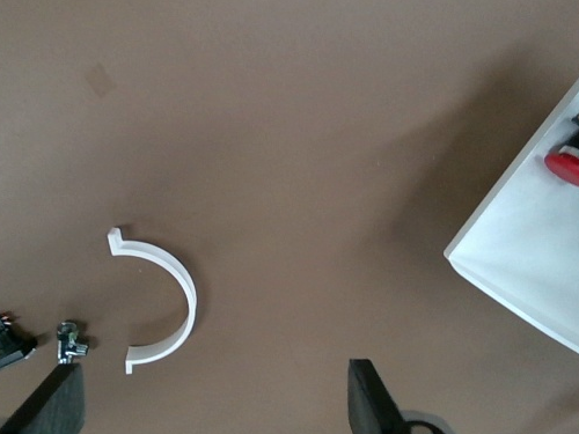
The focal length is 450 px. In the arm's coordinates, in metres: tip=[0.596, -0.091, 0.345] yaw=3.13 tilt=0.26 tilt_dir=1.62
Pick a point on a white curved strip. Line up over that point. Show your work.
White curved strip: pixel (139, 353)
Spot straight below the gripper: (230, 148)
Error right in the image ≈ -0.126 m
Error up in the image ≈ -0.260 m
Image right, in the arm's axes = (cos(yaw), sin(yaw)) = (cos(3.13), sin(3.13)) = (-1.000, 0.012)
Image up, in the arm's axes = (-sin(yaw), cos(yaw)) = (-0.012, -1.000)
Move = error right * image right + error up * image up = -0.126 * (-1.000, 0.012) + (-0.260) * (-0.012, -1.000) = (0.129, 0.258) m
Target = tip + move = (0.596, -0.091) + (0.129, 0.258) = (0.725, 0.167) m
Distance to move = sqrt(0.129^2 + 0.258^2) = 0.288 m
Lined up already (within 0.02 m)? 0.288 >= 0.02, so no
